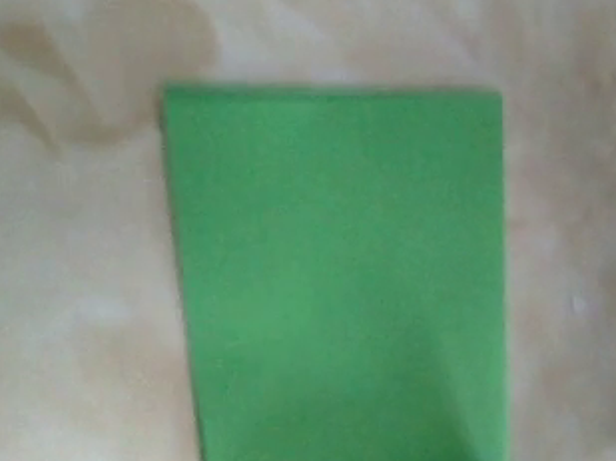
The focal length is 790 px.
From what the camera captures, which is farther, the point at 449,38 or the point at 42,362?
the point at 449,38

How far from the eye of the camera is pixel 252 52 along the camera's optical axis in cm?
15.9

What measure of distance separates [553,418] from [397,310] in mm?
83

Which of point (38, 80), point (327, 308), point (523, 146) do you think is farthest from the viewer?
point (523, 146)

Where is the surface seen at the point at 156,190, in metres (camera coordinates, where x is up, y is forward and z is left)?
(0.007, 0.147, 0.026)

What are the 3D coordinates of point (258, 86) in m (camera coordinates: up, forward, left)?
(0.028, 0.160, 0.009)

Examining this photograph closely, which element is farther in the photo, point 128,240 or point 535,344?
point 535,344

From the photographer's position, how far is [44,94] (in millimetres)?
134

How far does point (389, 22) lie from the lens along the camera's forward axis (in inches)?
7.15

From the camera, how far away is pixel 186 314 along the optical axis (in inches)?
5.98

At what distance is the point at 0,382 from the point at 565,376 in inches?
6.73

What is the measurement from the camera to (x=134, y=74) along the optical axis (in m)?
0.14

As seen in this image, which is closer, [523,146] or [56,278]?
[56,278]

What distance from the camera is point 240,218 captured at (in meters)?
0.16

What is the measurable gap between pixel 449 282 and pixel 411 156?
0.114 ft

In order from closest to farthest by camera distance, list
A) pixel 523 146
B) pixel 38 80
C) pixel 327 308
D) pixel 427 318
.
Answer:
pixel 38 80
pixel 327 308
pixel 427 318
pixel 523 146

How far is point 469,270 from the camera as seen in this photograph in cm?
20.5

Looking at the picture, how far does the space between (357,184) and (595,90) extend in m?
0.10

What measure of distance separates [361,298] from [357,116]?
0.04m

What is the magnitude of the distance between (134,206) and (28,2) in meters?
0.04

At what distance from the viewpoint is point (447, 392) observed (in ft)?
0.66

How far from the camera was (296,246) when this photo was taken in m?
0.17

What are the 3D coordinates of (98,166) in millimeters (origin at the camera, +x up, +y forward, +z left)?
(10, 140, 35)
